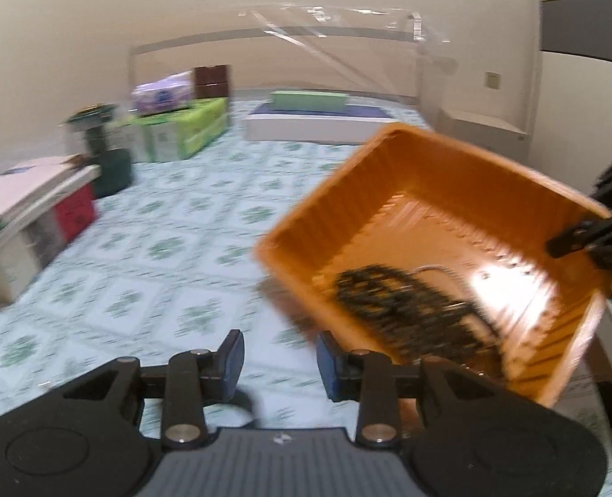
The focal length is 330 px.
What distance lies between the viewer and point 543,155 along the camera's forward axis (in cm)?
135.5

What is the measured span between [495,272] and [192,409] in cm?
26.8

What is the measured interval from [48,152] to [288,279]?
1.132m

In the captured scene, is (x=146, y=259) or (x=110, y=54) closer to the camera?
(x=146, y=259)

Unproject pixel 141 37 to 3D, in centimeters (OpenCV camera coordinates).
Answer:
(-91.6, -122.6, 147.1)

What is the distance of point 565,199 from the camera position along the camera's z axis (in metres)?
0.203

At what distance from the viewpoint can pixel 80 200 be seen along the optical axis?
0.405 meters

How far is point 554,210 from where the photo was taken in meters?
0.216

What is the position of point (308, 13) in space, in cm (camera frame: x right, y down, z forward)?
(3.4, -115.2, 134.6)

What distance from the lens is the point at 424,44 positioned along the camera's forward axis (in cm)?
135.0

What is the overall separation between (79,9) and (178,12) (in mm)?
565

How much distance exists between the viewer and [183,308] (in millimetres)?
287

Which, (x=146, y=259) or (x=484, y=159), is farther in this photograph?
(x=146, y=259)

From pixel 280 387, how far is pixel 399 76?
5.249 ft

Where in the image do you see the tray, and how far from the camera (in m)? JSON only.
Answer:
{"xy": [447, 187], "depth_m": 0.303}

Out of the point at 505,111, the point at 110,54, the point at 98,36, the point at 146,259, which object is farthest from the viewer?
the point at 505,111

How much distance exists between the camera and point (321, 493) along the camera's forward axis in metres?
0.044

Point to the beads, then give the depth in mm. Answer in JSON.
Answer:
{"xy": [406, 308], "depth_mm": 253}

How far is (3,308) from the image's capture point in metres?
0.264
